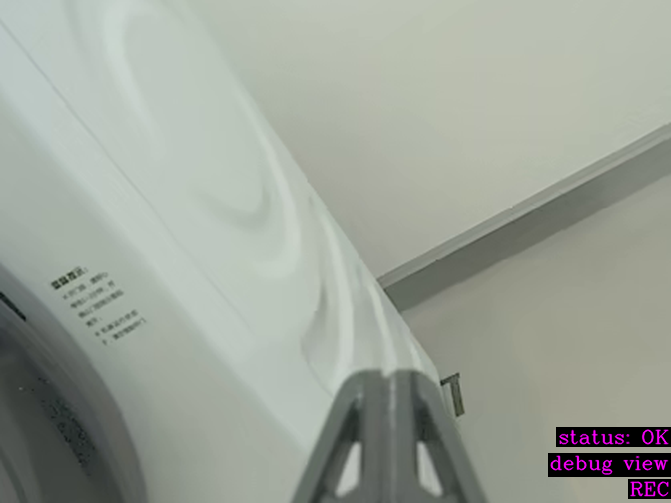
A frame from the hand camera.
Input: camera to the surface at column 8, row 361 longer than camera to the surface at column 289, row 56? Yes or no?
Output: no
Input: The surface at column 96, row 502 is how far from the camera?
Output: around 420 millimeters
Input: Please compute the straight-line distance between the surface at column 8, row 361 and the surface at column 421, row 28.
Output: around 692 millimeters
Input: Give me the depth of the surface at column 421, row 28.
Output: around 955 millimeters
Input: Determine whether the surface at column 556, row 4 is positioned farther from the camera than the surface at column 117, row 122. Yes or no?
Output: yes
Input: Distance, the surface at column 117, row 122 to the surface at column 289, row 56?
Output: around 511 millimeters
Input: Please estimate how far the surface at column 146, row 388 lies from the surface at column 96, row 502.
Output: around 67 millimeters
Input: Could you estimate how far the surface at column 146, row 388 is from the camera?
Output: around 438 millimeters
